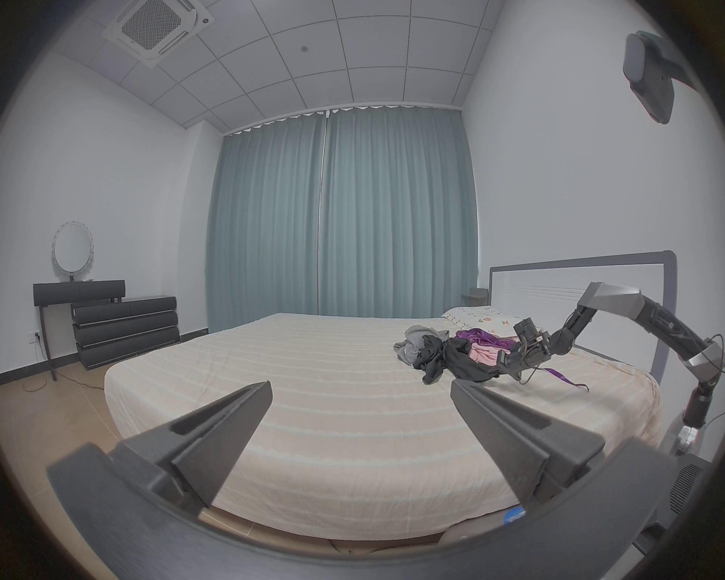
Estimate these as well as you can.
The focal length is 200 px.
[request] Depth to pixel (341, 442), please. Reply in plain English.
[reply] The range from the camera to pixel (341, 442) is 33.8 centimeters.
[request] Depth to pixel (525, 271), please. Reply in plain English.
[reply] The range from the camera to pixel (525, 271) is 109.6 centimeters.
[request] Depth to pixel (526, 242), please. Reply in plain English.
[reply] The range from the camera to pixel (526, 242) is 109.9 centimeters.
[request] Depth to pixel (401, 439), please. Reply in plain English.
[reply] The range from the camera to pixel (401, 439) is 34.4 centimeters.
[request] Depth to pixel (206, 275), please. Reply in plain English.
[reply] The range from the camera to pixel (206, 275) is 219.6 centimeters.
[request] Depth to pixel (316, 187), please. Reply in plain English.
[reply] The range from the camera to pixel (316, 187) is 199.2 centimeters.
